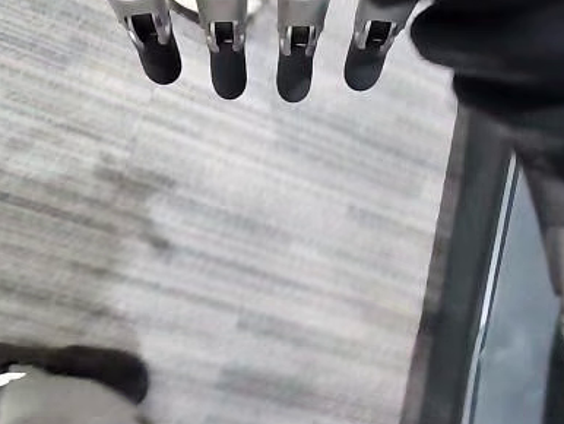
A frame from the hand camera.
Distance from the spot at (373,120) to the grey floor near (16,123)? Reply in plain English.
About 46.9 cm, straight-line.
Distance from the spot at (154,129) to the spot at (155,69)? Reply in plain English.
Close to 42.5 cm.
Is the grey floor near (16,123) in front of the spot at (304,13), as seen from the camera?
No.
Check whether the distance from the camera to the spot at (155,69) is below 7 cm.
No.
